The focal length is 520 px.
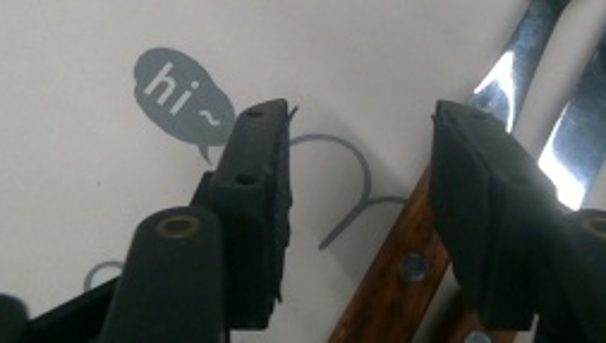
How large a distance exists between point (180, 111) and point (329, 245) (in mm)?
50

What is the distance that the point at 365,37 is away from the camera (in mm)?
132

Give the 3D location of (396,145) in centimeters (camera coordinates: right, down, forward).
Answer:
(2.3, -0.7, 12.7)

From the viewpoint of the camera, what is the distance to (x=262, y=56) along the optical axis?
0.435ft

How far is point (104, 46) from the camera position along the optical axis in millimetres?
136

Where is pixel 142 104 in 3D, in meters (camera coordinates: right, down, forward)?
(-0.041, -0.017, 0.133)

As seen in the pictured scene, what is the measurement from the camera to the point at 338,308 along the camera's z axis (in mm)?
123

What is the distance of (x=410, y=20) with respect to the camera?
131 mm

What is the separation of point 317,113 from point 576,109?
0.205 ft

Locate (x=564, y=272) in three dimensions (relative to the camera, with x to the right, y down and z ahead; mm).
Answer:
(31, 12, 61)

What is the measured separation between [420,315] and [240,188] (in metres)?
0.057

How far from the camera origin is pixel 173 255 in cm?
6.7

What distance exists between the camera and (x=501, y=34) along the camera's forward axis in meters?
0.129

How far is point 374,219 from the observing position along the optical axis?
125 millimetres

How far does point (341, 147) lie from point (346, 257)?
0.026m

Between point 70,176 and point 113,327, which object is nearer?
point 113,327

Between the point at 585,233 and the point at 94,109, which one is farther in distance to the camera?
the point at 94,109

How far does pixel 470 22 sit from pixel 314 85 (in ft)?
0.142

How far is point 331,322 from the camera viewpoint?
0.123 meters
